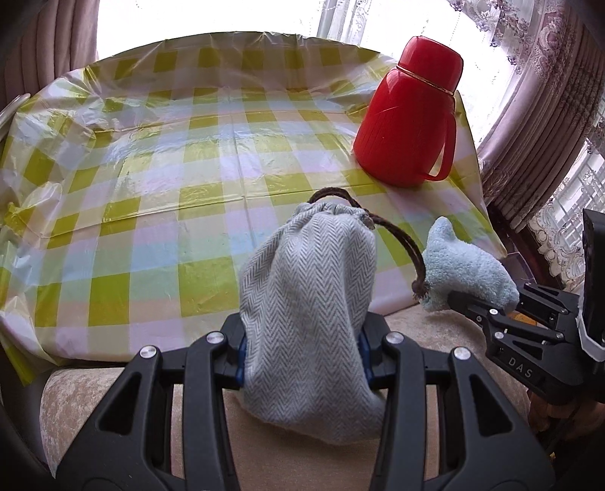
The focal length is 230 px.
<question>At what distance from the camera does the table @ (159, 212) appear?</question>
<answer>0.233 metres</answer>
<question>Which is closer to the camera if you compare the spot at (234, 327) and the spot at (209, 255)?</question>
<answer>the spot at (234, 327)</answer>
<question>camera to the grey drawstring pouch @ (308, 298) distance pls</question>
<answer>0.079 metres</answer>
<question>Distance of the spot at (329, 258) from the lens?</question>
<answer>0.085 metres</answer>
